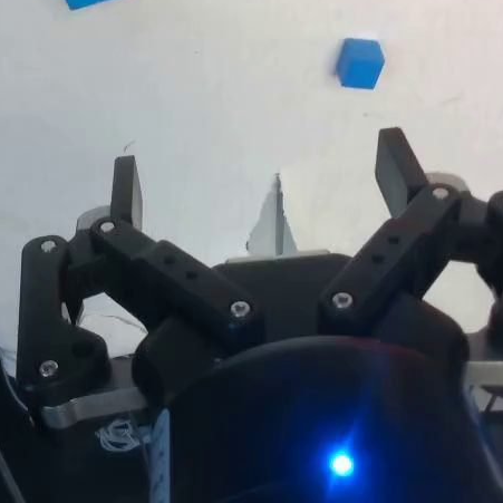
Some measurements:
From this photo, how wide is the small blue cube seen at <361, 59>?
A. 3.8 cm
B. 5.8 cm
A
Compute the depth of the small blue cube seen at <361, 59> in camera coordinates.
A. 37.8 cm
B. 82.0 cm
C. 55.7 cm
C
